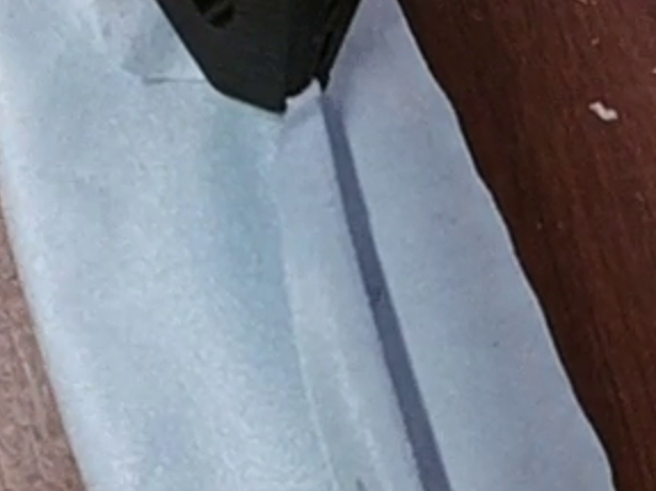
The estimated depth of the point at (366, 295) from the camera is 11cm.
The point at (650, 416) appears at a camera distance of 11cm.
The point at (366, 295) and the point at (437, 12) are 5cm apart.
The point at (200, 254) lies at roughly 11cm from the camera.
